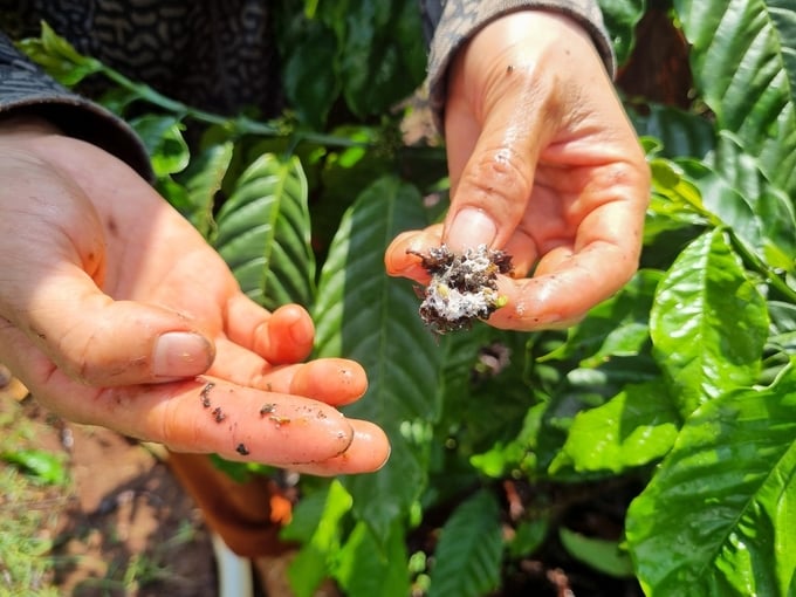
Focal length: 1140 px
The dried plant debris at pixel <461, 286> or the green leaf at pixel <381, 345>, which one's closer?
=> The dried plant debris.
Calculate the distance from the green leaf at pixel <381, 345> to the dried plant debris at pixel <461, 286>. Report lengths in cm.
=> About 8.5 cm.
Which has the lower depth value, the point at <18, 0> or the point at <48, 185>?
=> The point at <48, 185>.
Does the point at <474, 214> or the point at <107, 137> sit farther from the camera?
=> The point at <107, 137>.
What's the length of the vector from the point at <48, 185> to the point at <18, 0> in cm?
=> About 13.8 cm.
